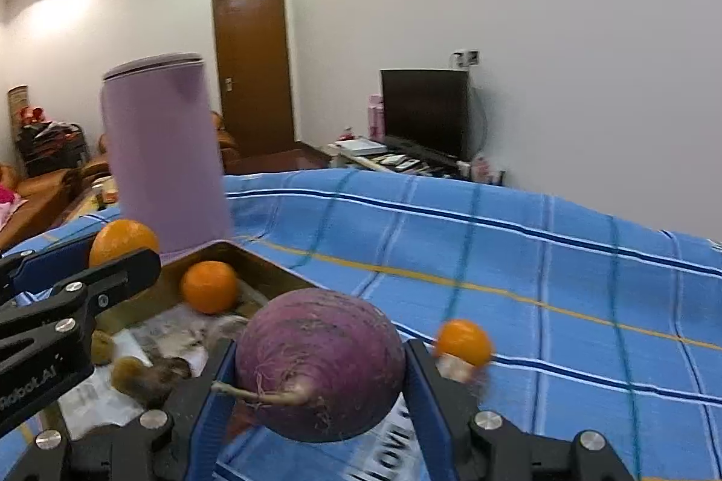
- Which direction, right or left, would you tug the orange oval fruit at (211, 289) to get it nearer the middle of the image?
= right
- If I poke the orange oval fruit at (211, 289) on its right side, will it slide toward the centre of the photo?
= no
